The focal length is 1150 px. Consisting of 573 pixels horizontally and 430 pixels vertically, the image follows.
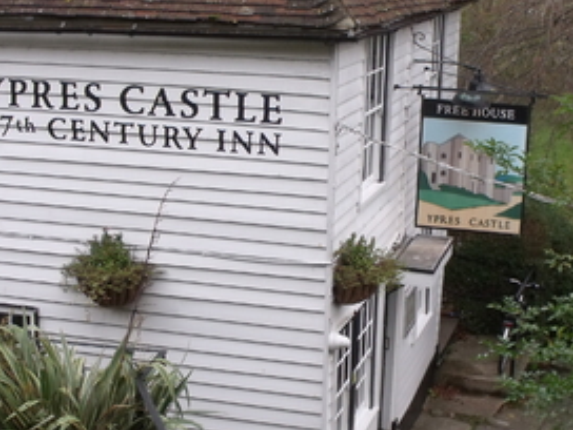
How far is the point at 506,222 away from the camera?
10755 millimetres

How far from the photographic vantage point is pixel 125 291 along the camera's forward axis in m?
9.63

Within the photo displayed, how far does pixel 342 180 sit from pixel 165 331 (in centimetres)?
205

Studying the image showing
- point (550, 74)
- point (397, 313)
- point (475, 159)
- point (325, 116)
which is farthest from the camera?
point (550, 74)

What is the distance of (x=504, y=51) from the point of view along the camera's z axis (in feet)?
54.8

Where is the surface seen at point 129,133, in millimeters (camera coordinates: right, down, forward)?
(-1327, -685, 9739)

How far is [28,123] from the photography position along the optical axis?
9988 millimetres

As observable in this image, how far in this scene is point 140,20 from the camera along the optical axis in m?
9.26

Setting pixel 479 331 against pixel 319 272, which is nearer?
pixel 319 272

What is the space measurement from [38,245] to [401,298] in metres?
4.74

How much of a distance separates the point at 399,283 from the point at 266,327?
172 centimetres

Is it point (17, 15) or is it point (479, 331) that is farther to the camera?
point (479, 331)

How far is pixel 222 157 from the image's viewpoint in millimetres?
9551

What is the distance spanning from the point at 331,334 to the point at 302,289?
48cm

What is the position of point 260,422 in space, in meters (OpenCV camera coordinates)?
(-0.23, 1.80, 9.92)

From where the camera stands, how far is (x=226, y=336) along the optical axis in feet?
32.4

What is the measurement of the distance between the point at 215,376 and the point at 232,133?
2132 millimetres

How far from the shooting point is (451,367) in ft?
54.6

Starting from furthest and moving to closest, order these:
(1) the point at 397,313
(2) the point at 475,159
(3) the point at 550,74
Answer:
1. (3) the point at 550,74
2. (1) the point at 397,313
3. (2) the point at 475,159

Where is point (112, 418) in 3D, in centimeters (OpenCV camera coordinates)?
(-104, 122, 686)

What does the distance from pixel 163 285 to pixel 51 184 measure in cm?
132

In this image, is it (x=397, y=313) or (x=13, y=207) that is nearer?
(x=13, y=207)

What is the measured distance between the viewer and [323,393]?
972 centimetres
